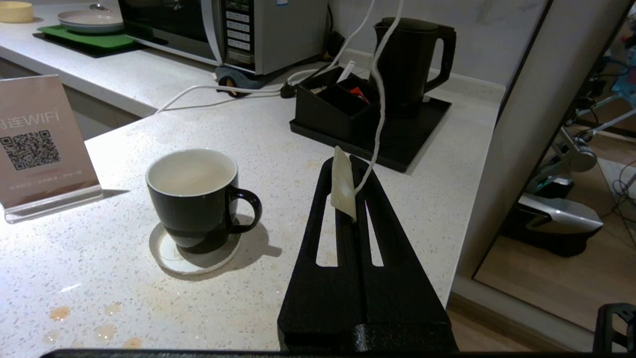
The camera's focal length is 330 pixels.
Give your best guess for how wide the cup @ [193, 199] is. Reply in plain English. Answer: Something like 92 mm.
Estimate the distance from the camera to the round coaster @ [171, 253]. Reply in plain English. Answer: It's about 374 mm away.
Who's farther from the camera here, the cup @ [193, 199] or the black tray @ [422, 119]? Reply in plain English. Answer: The black tray is the more distant one.
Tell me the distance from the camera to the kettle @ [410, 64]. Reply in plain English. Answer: It's about 666 mm away.
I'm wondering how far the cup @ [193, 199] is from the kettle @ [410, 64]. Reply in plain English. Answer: About 538 mm apart.
